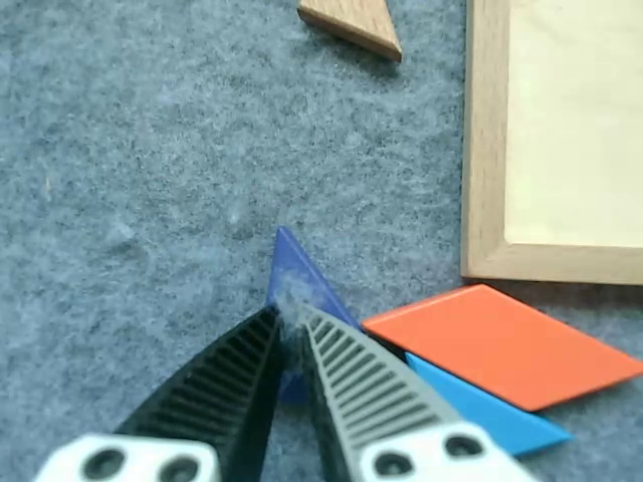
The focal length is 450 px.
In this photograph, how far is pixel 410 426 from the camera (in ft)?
0.263

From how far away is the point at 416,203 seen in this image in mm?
131

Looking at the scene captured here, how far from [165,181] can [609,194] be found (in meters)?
0.126

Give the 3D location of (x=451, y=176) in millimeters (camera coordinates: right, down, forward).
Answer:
(37, -19, 130)

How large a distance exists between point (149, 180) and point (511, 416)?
0.396 feet

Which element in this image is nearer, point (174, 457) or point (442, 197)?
point (174, 457)

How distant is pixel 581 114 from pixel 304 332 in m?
0.097

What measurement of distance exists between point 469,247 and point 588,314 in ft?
0.128

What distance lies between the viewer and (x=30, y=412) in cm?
13.4

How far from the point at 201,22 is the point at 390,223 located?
84 millimetres

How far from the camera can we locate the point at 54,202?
13.8cm

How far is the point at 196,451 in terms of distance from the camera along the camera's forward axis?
72 mm

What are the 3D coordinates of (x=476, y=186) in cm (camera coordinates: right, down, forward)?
(4.1, -1.5, 12.2)

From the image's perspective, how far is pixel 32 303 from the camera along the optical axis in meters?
0.137

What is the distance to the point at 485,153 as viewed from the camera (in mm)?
122

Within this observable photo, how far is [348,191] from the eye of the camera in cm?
13.2

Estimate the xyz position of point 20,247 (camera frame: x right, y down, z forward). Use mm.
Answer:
(-92, 2, 138)

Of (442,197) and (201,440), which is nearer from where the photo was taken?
(201,440)

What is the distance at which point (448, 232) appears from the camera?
129mm

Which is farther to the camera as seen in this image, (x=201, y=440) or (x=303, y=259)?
(x=303, y=259)

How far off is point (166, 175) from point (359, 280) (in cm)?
6.6
